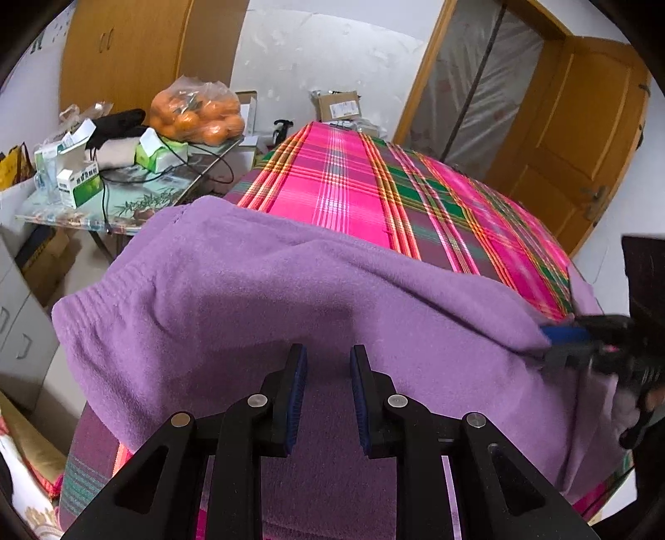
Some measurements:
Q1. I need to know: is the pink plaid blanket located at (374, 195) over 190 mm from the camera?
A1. Yes.

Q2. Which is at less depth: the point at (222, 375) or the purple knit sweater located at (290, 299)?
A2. The point at (222, 375) is closest.

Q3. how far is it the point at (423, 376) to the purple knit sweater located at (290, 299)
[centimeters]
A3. About 8.7 cm, straight-line.

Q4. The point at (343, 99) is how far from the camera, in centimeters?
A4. Close to 99.7 cm.

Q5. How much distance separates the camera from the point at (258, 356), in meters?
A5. 0.113 m.

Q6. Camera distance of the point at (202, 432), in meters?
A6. Maybe 0.064 m.

